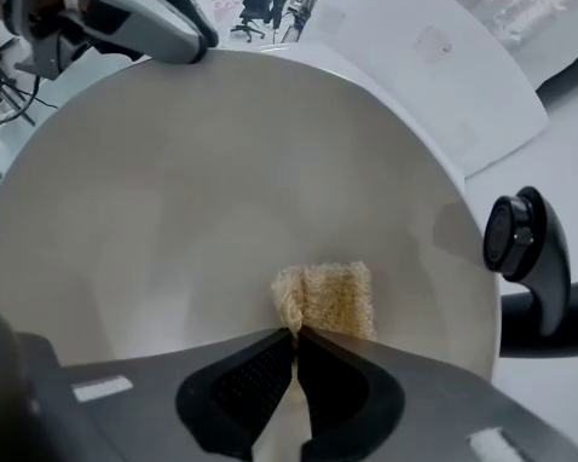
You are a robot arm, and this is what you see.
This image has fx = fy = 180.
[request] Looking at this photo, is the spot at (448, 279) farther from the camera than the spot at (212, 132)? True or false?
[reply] false
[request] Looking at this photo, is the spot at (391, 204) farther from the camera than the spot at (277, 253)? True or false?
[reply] false
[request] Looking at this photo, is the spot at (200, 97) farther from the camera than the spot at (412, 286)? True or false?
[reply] true
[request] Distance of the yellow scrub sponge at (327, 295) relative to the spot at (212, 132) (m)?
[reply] 0.136
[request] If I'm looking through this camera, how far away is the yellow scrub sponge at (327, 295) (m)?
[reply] 0.115
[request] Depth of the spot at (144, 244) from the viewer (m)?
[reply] 0.107
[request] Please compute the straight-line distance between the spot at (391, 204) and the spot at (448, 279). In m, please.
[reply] 0.055
